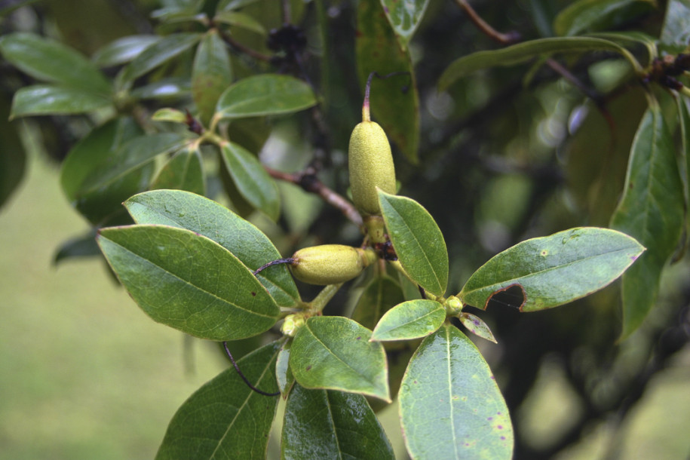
Is the breadth of the upright seed capsule at pixel <370, 162> smaller than 2.1 cm?
Yep.
Could you tell me the width of the brown twig at pixel <319, 190>? (Unit: centimeters)
0.4
Length of the upright seed capsule at pixel <370, 162>? (Unit: centimeters)
3.4
